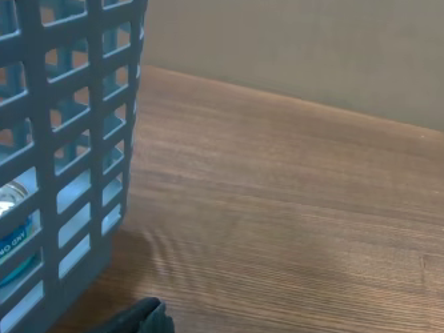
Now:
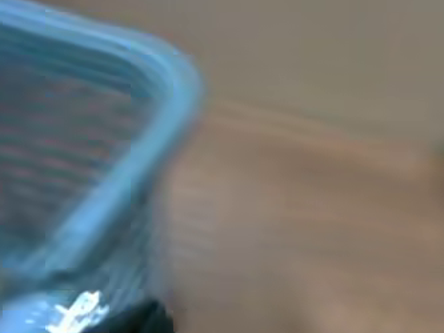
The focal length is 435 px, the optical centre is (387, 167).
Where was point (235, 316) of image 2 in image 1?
[230, 259]
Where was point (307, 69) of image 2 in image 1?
[312, 32]
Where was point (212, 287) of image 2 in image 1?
[199, 229]
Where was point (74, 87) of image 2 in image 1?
out of view
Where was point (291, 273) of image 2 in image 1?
[303, 221]
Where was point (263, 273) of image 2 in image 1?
[266, 219]
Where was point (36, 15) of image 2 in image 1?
out of view
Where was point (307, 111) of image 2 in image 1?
[310, 87]
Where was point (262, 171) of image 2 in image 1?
[261, 132]
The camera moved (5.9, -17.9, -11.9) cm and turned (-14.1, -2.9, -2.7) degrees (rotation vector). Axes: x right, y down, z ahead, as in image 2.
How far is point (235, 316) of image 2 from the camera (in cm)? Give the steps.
In image 1: (230, 259)
Lens distortion: small
With the camera's turn undone = (230, 259) rotated by (14.1, 2.9, 2.7) degrees = (256, 143)
Disparity in y = 143 − 316 = -173 px
Pixels from centre = 143 − 167 = -24 px
Depth = (focal length × move down − pixels from centre × move ahead) / disparity = (435 × (-17.9) − (-24) × (-11.9)) / (-173) = (-7786.5 − 285.6) / (-173) = -8072.1 / (-173) = 46.7 cm
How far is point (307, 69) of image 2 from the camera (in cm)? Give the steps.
In image 1: (312, 32)
Lens distortion: small
With the camera's turn undone = (312, 32) rotated by (14.1, 2.9, 2.7) degrees = (337, -100)
Disparity in y = -100 − 69 = -169 px
Pixels from centre = -100 − 167 = -267 px
Depth = (focal length × move down − pixels from centre × move ahead) / disparity = (435 × (-17.9) − (-267) × (-11.9)) / (-169) = (-7786.5 − 3177.3) / (-169) = -10963.8 / (-169) = 64.9 cm
